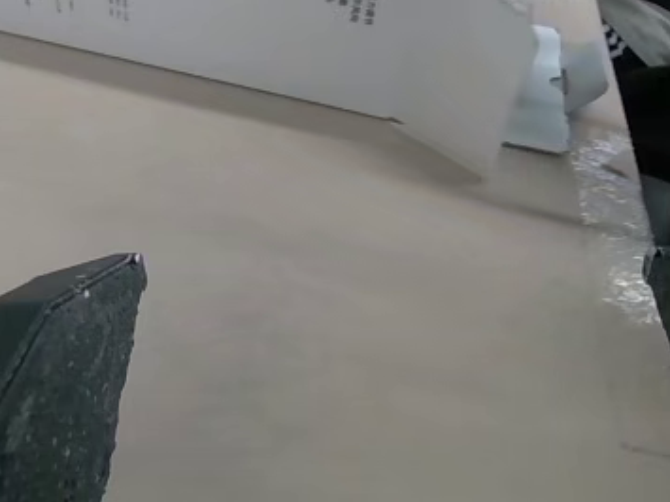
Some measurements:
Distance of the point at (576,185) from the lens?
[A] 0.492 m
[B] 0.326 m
B

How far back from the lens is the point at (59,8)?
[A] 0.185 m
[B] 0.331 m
B

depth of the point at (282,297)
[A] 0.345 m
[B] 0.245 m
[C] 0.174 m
B

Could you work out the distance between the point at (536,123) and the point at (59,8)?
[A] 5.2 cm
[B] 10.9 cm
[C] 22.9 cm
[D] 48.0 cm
C

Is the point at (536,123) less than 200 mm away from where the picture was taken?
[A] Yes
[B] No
B

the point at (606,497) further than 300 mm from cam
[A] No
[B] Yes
A

